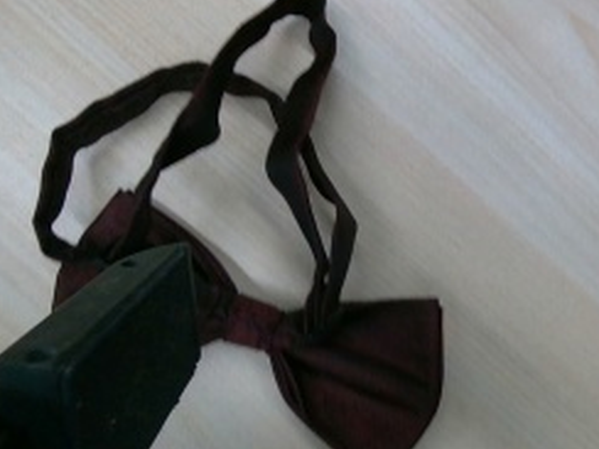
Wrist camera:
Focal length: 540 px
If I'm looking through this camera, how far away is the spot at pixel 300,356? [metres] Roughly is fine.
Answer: Roughly 0.16 metres.
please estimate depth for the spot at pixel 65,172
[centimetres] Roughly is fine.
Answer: Roughly 18 centimetres.
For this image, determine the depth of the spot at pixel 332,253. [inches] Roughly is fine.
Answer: Roughly 6 inches.
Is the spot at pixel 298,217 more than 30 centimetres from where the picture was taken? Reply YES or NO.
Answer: NO.
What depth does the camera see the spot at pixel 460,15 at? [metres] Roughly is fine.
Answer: Roughly 0.18 metres.
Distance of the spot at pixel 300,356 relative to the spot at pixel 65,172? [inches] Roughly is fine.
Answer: Roughly 4 inches.
